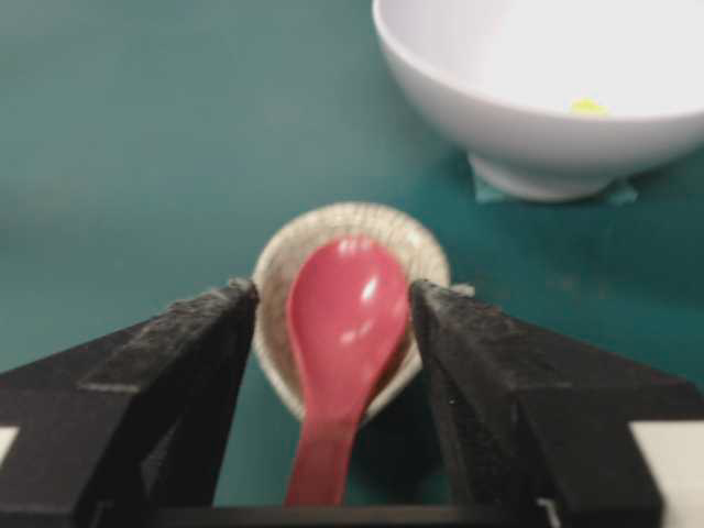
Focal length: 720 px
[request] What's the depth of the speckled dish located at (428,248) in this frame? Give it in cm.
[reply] 23.5 cm
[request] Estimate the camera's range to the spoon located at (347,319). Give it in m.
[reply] 0.225 m
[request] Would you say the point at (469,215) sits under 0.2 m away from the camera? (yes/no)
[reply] No
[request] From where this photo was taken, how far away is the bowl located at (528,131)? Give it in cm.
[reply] 23.0 cm
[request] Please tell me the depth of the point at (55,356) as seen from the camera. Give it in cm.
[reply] 10.2 cm
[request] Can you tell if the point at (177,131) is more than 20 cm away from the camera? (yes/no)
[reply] Yes
